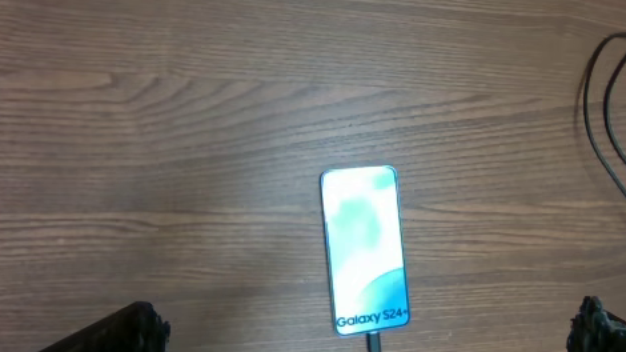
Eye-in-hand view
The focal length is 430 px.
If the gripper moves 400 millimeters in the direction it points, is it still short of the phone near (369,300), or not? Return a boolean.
False
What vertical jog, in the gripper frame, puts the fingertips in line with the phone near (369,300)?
221 millimeters down
